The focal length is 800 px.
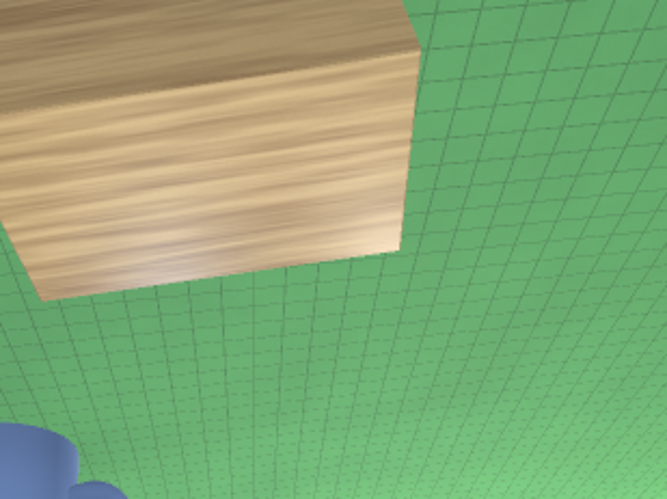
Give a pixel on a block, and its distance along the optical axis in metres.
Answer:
(188, 81), 0.139 metres

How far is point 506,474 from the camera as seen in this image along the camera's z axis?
543 millimetres

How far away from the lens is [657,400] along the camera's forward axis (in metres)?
0.484

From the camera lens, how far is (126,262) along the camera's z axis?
0.176m

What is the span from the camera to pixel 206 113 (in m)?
0.145

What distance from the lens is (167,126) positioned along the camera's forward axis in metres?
0.145

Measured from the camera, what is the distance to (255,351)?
1.199 ft

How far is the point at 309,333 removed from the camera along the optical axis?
36.1 centimetres
